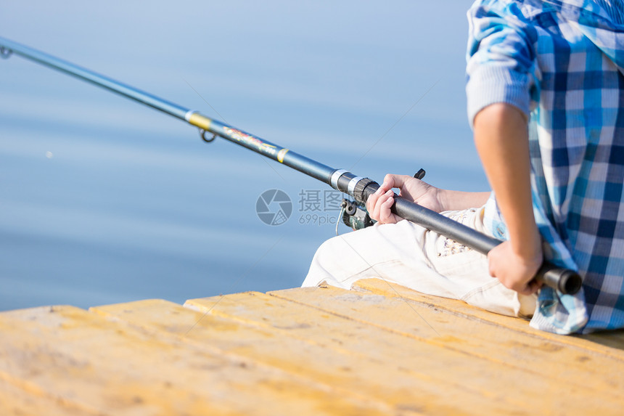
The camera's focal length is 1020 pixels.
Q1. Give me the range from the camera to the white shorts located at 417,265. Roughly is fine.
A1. I'd estimate 1.3 m.

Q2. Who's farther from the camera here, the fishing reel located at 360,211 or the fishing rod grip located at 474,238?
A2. The fishing reel is deeper.

